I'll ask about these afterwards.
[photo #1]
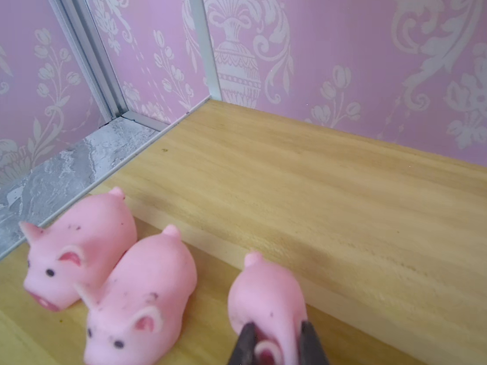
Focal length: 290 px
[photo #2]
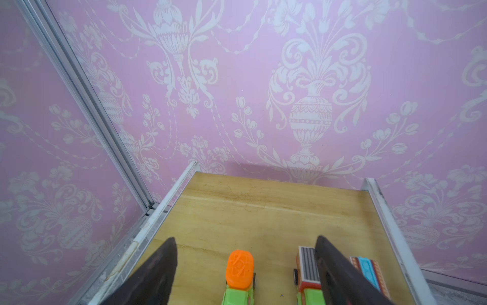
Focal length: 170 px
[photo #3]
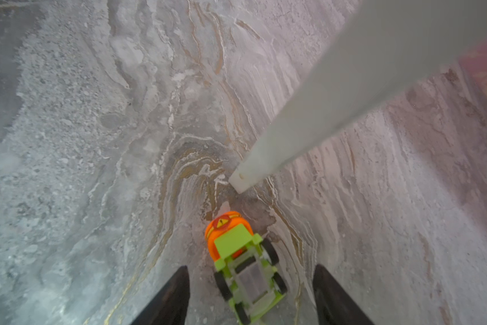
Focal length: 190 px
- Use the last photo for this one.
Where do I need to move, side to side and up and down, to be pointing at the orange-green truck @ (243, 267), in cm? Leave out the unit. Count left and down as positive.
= (+0.3, -0.7)
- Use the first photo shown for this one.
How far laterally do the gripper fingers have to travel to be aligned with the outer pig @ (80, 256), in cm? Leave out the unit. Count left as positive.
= +7.4
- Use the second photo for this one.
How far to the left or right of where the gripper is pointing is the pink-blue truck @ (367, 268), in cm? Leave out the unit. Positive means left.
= -10.9
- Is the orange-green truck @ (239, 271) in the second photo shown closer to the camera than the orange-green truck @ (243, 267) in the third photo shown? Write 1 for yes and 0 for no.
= 0
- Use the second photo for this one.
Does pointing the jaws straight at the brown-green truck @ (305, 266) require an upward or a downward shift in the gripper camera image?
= down
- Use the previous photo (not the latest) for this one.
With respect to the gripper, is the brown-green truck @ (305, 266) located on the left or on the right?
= right
